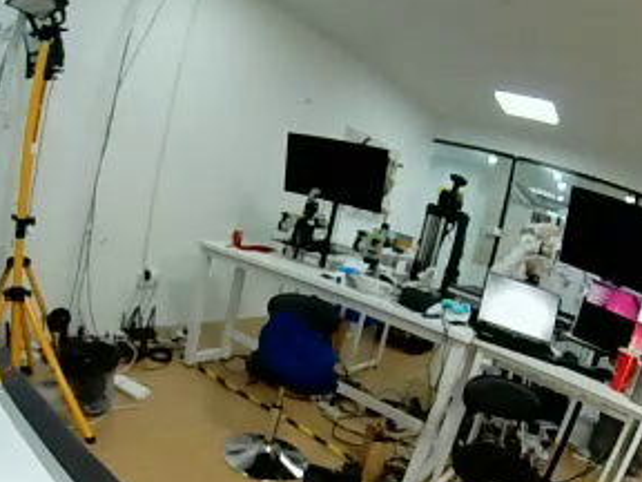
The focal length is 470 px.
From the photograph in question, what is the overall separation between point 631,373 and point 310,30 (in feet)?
11.561

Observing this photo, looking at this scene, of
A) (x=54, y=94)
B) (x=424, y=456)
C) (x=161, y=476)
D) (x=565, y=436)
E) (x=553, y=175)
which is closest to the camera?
(x=161, y=476)

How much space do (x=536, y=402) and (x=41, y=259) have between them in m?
2.552

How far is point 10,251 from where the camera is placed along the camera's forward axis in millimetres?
2131

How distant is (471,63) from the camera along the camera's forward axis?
3812 millimetres

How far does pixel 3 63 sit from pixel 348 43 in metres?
3.124

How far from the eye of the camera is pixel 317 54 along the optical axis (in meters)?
3.961

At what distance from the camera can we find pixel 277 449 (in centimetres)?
186.8

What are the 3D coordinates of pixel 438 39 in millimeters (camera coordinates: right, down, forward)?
(962, -1691, 3537)

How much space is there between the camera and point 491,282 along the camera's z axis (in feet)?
6.509

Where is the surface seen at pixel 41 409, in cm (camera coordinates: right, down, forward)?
(-36.0, 20.1, 49.8)

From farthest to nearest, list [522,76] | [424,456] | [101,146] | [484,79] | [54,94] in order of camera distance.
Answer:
[484,79] > [522,76] > [101,146] > [54,94] > [424,456]

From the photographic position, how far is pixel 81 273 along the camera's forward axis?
2.576 metres

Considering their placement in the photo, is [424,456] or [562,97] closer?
[424,456]

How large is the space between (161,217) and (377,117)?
278.1cm

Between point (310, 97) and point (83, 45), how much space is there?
208.2 cm

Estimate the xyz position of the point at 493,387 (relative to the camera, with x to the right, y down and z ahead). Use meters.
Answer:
(0.623, 0.485, 1.531)

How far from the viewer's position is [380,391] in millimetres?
3015

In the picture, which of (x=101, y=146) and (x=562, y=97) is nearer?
(x=101, y=146)

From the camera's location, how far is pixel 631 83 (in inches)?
112.42

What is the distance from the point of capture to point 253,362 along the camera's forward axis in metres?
1.758

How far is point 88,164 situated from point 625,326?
2854 millimetres

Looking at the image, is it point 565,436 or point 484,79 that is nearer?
point 565,436
